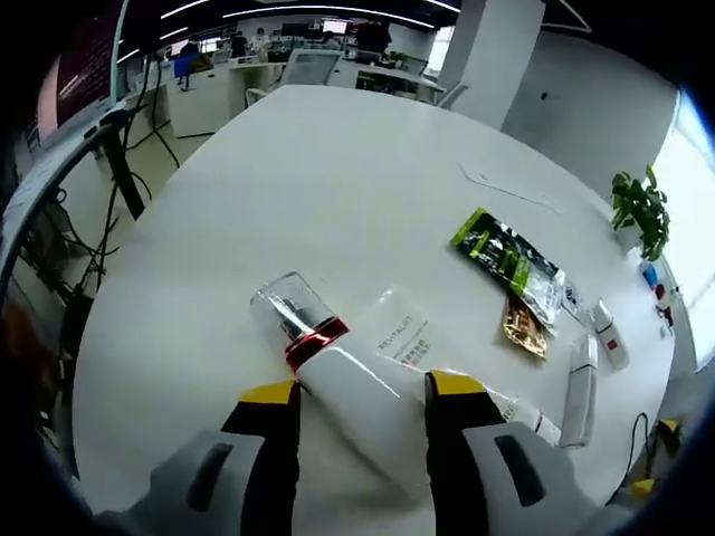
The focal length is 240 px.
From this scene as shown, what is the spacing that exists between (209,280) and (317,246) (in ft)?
0.321

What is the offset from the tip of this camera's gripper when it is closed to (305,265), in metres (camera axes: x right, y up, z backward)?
(-0.043, 0.052, -0.063)

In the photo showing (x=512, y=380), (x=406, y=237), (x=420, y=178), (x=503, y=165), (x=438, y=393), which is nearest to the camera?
(x=438, y=393)

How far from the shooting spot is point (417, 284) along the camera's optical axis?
194 mm

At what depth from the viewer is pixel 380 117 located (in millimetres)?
463

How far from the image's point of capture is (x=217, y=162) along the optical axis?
263 mm

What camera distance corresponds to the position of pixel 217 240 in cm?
18.5

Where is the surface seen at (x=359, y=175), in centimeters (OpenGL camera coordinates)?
(-0.4, 11.5, -28.1)

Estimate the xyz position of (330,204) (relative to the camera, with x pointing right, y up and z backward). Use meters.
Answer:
(-0.033, 0.065, -0.237)

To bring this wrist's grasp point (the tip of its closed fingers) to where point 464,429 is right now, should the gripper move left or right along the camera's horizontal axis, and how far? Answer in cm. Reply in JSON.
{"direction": "right", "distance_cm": 3.4}

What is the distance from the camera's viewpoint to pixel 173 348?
0.400 feet

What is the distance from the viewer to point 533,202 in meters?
0.364

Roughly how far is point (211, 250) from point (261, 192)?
0.090 meters

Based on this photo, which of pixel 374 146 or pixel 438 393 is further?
pixel 374 146

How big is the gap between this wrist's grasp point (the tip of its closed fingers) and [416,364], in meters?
0.052

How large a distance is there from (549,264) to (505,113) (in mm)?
2974

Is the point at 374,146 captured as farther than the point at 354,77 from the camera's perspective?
No

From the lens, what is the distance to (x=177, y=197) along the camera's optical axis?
211mm

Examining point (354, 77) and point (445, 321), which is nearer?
point (445, 321)

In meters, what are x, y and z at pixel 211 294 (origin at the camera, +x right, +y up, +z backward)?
(-0.116, -0.021, -0.155)

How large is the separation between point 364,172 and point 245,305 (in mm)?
218

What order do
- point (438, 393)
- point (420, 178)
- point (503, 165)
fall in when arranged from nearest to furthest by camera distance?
point (438, 393), point (420, 178), point (503, 165)

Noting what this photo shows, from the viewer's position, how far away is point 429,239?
231 millimetres

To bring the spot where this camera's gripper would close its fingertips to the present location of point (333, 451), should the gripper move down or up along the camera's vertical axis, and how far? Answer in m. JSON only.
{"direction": "down", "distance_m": 0.060}

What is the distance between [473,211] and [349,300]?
0.214 meters

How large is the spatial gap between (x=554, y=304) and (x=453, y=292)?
144 millimetres

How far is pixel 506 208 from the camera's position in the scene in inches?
12.37
